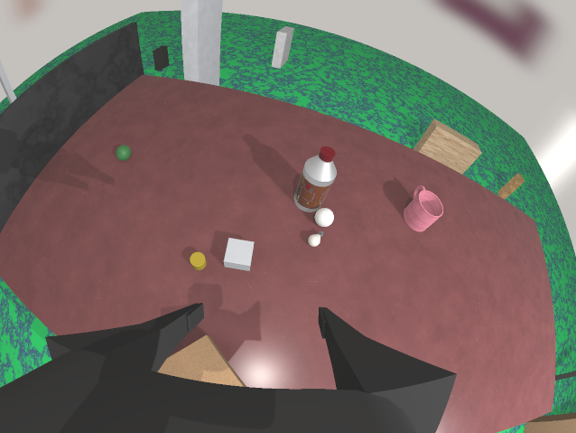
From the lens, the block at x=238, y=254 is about forty-five centimetres away.
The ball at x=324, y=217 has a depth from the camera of fifty-two centimetres.
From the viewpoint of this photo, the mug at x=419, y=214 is fifty-five centimetres away.
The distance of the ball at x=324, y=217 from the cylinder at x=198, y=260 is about twenty-seven centimetres.
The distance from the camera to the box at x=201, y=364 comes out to thirty-two centimetres.
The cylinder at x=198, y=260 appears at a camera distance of forty-four centimetres.
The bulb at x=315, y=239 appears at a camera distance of fifty centimetres.
